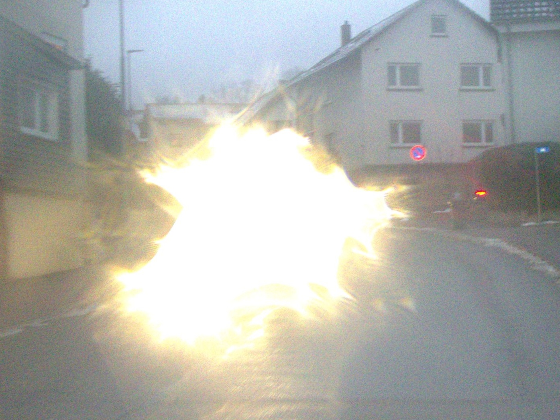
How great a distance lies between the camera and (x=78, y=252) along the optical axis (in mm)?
26171

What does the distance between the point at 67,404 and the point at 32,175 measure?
1470cm

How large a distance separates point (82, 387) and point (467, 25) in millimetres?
63035

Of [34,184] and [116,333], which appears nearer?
[116,333]

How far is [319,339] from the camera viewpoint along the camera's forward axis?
44.6ft

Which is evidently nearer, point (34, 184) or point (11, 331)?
point (11, 331)

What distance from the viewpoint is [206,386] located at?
34.9 feet

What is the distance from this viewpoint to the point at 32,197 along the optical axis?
78.4 feet

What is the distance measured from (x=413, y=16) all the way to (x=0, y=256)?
5136cm

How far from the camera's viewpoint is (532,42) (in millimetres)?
47408

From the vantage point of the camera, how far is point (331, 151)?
70.5 metres

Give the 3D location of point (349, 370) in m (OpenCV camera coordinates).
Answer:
(0.58, 1.31, 11.37)

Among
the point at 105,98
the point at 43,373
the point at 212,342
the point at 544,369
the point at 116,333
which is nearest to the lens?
the point at 544,369

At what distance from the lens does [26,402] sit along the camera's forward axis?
999 centimetres

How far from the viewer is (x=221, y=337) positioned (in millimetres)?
14120

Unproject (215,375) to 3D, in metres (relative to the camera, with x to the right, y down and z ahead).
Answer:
(-0.53, 1.34, 11.23)

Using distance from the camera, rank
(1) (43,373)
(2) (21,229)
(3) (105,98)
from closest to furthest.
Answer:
(1) (43,373), (2) (21,229), (3) (105,98)

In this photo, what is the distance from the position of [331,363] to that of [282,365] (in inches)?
16.8

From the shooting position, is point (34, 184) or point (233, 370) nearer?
point (233, 370)

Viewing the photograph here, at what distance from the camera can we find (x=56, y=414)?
9.37m

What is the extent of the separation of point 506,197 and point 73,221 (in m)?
22.5

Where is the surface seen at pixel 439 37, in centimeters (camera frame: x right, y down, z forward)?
(830, -889, 7124)

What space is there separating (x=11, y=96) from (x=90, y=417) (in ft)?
48.3
